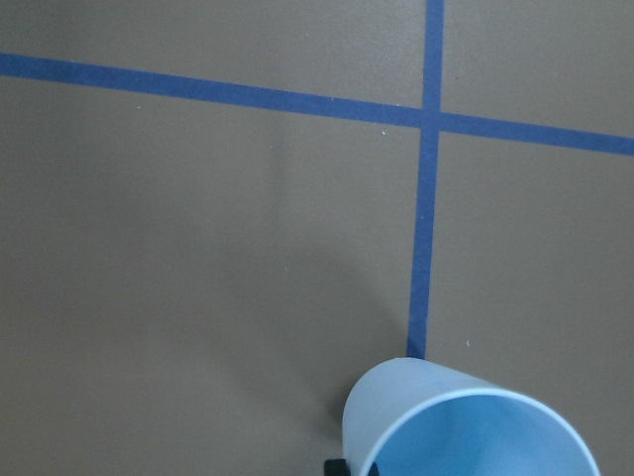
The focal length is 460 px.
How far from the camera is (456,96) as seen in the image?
0.782 ft

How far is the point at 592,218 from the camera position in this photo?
250 millimetres

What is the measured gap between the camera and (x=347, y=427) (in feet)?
0.66

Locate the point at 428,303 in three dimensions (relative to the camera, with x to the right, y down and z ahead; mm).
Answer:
(56, 32, 233)

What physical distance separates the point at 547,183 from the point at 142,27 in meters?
0.22

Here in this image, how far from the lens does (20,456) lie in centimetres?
19.9

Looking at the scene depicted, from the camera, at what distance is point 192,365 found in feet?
0.70

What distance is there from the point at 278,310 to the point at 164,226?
0.217 feet

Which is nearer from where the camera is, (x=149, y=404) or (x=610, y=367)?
(x=149, y=404)

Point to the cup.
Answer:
(467, 421)

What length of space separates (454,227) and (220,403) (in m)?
0.14

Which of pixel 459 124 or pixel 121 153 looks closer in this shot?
pixel 121 153

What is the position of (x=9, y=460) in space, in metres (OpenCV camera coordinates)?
(-0.134, 0.096, 0.198)

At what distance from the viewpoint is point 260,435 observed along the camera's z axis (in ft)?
0.71

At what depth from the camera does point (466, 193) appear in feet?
0.78

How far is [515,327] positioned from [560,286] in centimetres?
3.4

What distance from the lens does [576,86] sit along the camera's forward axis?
25.0cm
